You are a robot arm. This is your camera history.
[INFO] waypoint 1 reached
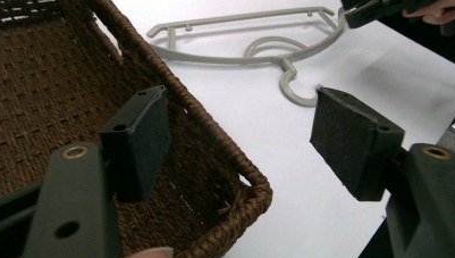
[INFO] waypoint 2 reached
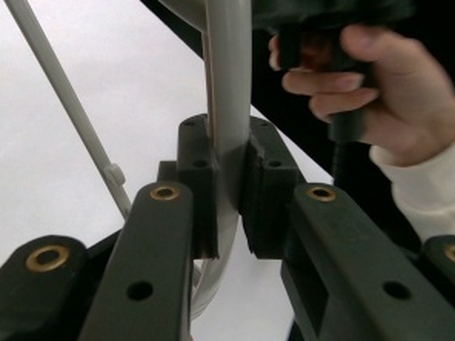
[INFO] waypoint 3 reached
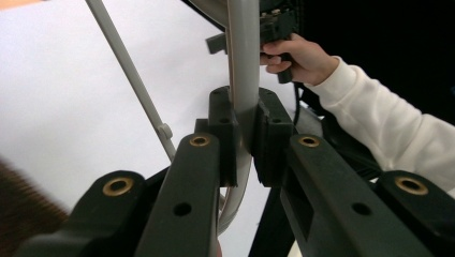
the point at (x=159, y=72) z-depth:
42.8 cm.
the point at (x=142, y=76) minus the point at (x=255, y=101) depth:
30.6 cm.
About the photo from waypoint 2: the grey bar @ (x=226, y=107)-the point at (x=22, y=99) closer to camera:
The grey bar @ (x=226, y=107).
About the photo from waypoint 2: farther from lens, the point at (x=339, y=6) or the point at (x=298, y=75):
The point at (x=298, y=75).
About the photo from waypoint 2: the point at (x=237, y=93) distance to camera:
9.1 cm.
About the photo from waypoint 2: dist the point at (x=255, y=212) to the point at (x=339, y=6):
14.0 cm.
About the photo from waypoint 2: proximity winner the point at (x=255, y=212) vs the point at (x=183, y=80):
The point at (x=255, y=212).
